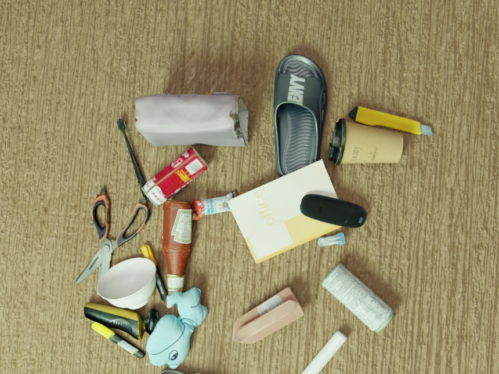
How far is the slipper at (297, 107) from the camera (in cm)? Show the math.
Opposite edges: (298, 54), (298, 169)
True span across the line of sight ≈ 22.8 cm
Span in pixels = 169 - 54 = 115 px
Focal length ≈ 530 px
Distance from the camera = focal length · true span / span in pixels = 530 · 22.8 / 115 = 105.1 cm
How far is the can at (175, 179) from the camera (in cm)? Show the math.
Opposite edges: (147, 198), (201, 156)
True span across the line of sight ≈ 13.7 cm
Span in pixels = √((201 - 147)² + (198 - 156)²) = 68 px
Distance from the camera = focal length · true span / span in pixels = 530 · 13.7 / 68 = 106.8 cm
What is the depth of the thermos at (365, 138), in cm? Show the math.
Opposite edges: (331, 139), (401, 156)
True span across the line of sight ≈ 14.1 cm
Span in pixels = √((401 - 331)² + (156 - 139)²) = 72 px
Distance from the camera = focal length · true span / span in pixels = 530 · 14.1 / 72 = 103.8 cm
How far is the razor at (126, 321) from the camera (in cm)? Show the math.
Opposite edges: (83, 310), (159, 318)
True span across the line of sight ≈ 15.2 cm
Span in pixels = √((159 - 83)² + (318 - 310)²) = 76 px
Distance from the camera = focal length · true span / span in pixels = 530 · 15.2 / 76 = 106.0 cm
